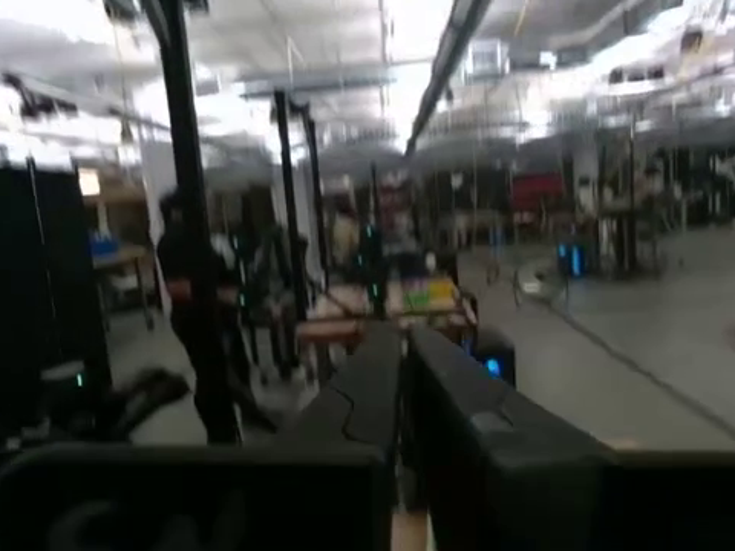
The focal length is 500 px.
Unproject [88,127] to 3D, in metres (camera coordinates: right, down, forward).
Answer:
(-2.078, -1.097, 3.589)

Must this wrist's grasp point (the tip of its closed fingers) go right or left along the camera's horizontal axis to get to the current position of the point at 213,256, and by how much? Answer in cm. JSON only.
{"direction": "left", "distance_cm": 25.7}

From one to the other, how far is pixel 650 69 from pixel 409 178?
6.875 feet

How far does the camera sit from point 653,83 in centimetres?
398.4

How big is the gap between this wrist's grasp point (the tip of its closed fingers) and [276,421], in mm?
908

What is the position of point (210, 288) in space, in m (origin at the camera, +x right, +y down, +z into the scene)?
(-0.257, 0.021, 0.801)

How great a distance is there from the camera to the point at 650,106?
4.03 metres

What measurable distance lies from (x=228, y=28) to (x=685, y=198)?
381.7 centimetres

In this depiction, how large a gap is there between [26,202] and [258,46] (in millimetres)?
1763

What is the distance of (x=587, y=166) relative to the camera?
13.309 feet

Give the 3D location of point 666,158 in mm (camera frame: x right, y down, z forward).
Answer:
(2461, -964, 4128)

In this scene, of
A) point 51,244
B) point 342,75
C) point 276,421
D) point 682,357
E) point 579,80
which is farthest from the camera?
point 579,80

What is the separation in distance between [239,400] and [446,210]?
319.9cm

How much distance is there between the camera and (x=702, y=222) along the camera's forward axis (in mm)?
4228

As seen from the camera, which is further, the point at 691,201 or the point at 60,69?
the point at 691,201

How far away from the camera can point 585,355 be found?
3.25 metres

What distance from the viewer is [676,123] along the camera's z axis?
4078 mm

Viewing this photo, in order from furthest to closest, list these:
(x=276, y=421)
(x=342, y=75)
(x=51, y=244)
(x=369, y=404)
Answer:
1. (x=342, y=75)
2. (x=51, y=244)
3. (x=276, y=421)
4. (x=369, y=404)

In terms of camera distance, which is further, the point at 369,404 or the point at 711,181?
the point at 711,181

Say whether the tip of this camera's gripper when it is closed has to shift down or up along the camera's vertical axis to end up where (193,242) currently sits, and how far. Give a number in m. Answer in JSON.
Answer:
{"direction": "up", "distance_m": 0.070}

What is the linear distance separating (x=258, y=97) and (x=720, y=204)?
3881 mm

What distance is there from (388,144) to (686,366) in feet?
8.19

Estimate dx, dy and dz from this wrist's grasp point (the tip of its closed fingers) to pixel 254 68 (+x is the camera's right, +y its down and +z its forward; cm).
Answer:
(-79.5, -146.7, 331.2)

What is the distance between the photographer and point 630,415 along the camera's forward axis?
2624 mm

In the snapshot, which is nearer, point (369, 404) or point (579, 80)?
point (369, 404)

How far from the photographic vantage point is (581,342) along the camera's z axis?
343.7 centimetres

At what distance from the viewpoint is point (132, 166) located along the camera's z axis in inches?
146.67
